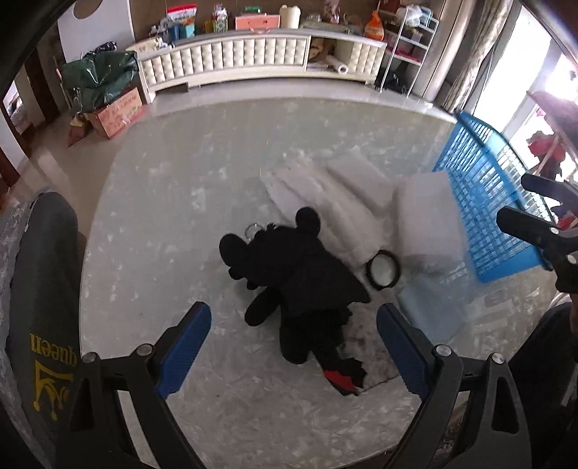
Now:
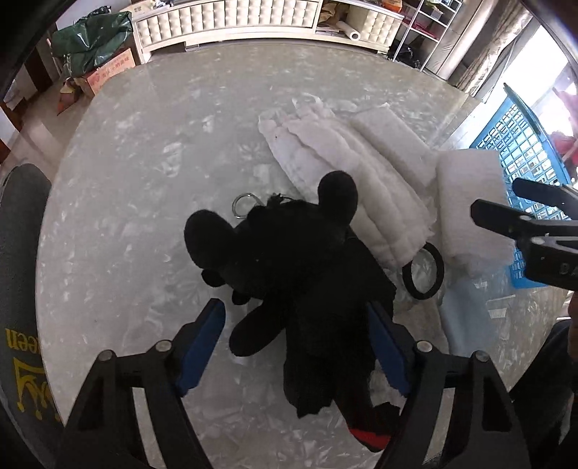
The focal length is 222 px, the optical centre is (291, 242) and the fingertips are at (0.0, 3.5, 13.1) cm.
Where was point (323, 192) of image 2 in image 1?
[298, 220]
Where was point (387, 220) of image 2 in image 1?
[346, 235]
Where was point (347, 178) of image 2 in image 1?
[312, 211]
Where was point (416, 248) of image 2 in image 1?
[371, 253]
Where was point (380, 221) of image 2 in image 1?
[341, 236]
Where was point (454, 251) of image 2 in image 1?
[409, 253]
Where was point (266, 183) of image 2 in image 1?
[267, 215]
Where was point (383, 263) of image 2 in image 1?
[347, 265]
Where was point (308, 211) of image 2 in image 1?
[289, 232]
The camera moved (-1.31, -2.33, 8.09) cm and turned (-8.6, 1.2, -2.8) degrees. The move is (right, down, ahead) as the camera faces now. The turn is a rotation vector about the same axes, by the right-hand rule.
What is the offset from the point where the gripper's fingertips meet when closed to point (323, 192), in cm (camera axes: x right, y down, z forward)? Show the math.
In image 1: (298, 220)
Lens distortion: small
Without the rotation = (298, 220) rotated by (8.6, -1.2, 2.8) degrees = (295, 186)
Shift in x = 295 - 323 = -28 px
Pixels from centre = 295 - 291 = 4 px
Depth = (focal length * move right - pixels from centre * move ahead) / shift = (222 * (-1.31) - 4 * 8.09) / (-28) = (-290.82 - 32.36) / (-28) = -323.18 / (-28) = 11.5 cm
Right of the camera = (x - centre x) * depth / focal length = (323 - 291) * 11.5 / 222 = 1.7 cm
Down from the camera = (y - centre y) * depth / focal length = (192 - 242) * 11.5 / 222 = -2.6 cm
Offset = (right, down, depth) - fingertips = (1.7, -2.6, 11.5) - (0.0, 3.5, 13.1) = (1.7, -6.1, -1.6) cm
Between the fingers? no
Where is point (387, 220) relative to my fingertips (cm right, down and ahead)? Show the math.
In image 1: (346, 235)
Lens distortion: too large to triangulate
Depth ≈ 15.0 cm
Right of the camera ≈ 6.9 cm
Down from the camera ≈ -1.6 cm
Offset = (right, down, depth) - fingertips = (6.9, -1.6, 15.0) - (0.0, 3.5, 13.1) = (6.9, -5.1, 1.9) cm
Between the fingers? no
